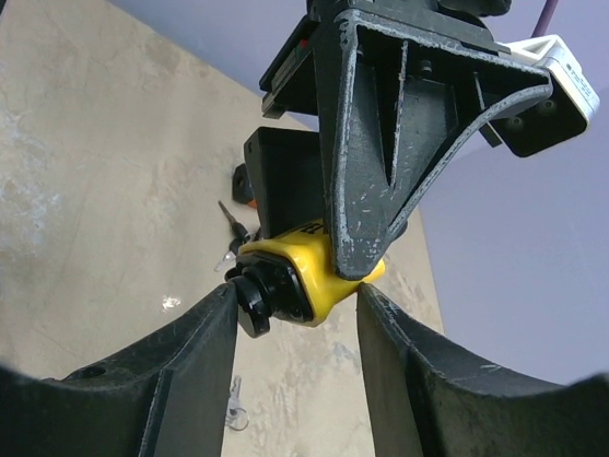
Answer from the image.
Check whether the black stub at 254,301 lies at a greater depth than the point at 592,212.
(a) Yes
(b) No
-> (b)
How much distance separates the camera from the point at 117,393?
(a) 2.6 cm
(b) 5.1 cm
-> (b)
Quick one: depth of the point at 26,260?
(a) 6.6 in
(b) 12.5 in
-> (b)
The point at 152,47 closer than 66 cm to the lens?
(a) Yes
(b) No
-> (a)
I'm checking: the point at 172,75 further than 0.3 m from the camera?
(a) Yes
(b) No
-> (a)
